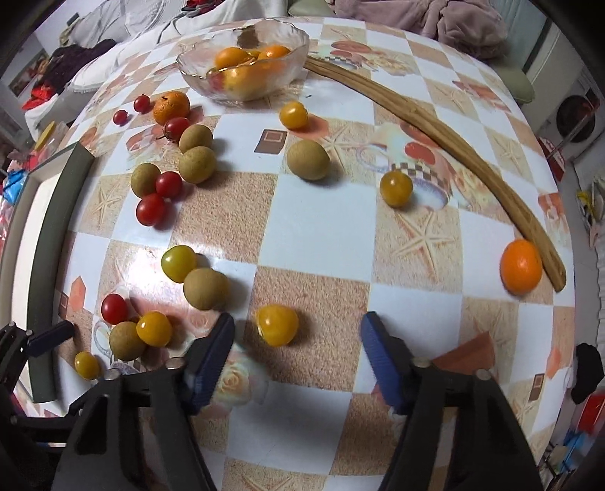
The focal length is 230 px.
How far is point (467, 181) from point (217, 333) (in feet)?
0.664

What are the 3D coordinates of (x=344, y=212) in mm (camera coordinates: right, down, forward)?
(29, -28, 140)

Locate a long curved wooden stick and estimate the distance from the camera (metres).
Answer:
[434,132], 0.146 metres

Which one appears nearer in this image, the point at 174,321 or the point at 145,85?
the point at 174,321

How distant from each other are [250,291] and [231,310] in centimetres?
1.6

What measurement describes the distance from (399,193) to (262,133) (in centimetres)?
11.2

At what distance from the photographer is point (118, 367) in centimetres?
11.9

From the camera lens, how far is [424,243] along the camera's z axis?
0.434 feet

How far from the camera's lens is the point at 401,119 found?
161mm

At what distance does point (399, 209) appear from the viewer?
13.9 cm

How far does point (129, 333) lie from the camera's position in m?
0.108

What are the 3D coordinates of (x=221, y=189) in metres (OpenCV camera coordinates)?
(-0.052, -0.048, 0.150)

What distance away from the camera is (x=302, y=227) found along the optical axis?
139mm

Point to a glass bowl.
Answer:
(291, 34)

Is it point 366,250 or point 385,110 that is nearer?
point 366,250

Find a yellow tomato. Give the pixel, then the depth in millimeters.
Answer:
(276,324), 108 millimeters

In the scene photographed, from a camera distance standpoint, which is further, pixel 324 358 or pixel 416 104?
pixel 416 104

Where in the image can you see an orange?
(521, 266)

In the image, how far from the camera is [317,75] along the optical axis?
183mm

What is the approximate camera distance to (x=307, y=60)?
18.0 centimetres

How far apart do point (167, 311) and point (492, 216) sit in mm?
248
